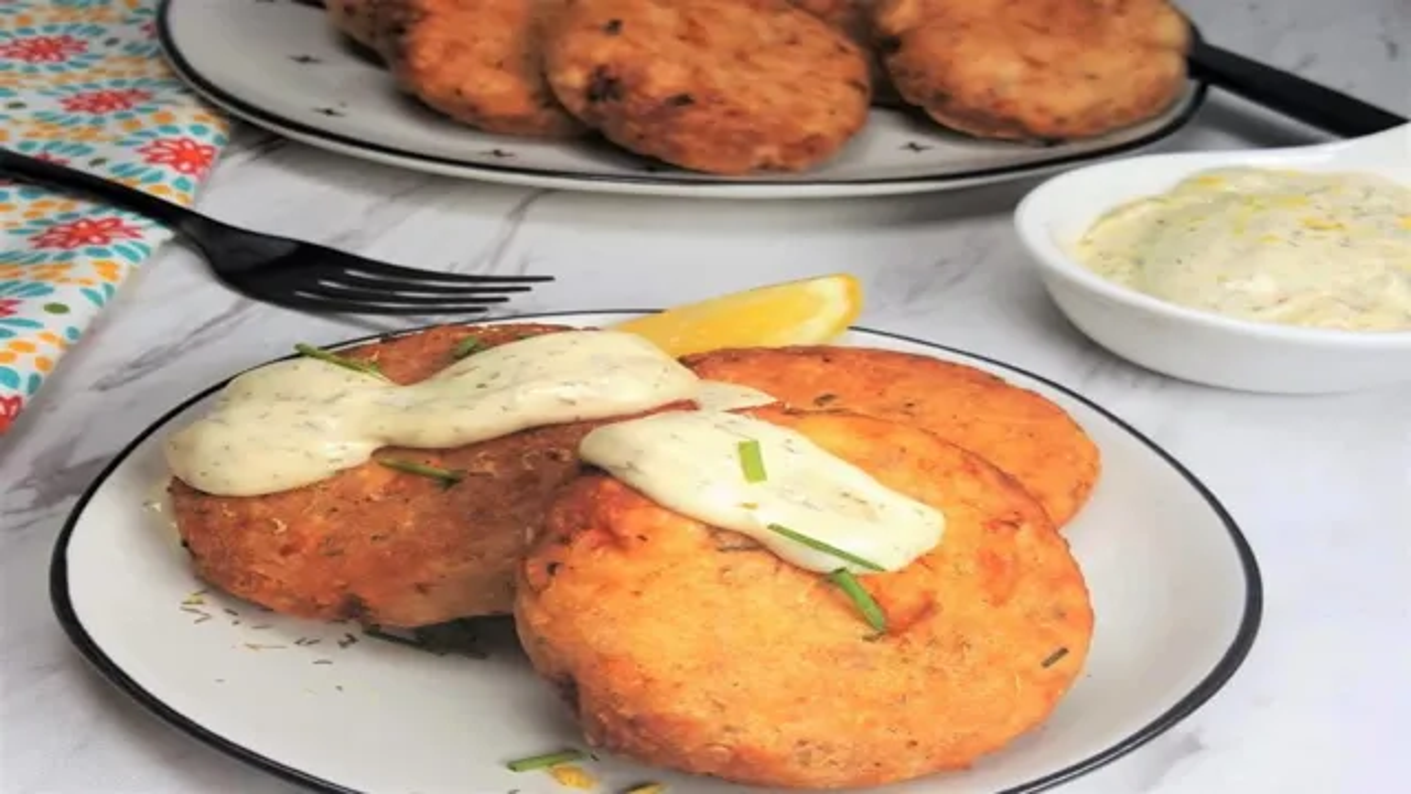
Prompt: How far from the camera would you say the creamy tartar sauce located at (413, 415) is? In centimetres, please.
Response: ~40.8 cm

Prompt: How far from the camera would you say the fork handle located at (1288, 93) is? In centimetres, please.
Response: ~62.2 cm

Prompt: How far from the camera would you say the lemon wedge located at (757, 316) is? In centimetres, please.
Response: ~47.2 cm

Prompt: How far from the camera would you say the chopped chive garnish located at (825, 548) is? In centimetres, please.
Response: ~36.8 cm

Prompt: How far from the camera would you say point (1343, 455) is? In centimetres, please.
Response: ~48.8 cm

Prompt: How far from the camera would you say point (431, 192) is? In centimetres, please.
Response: ~58.8 cm

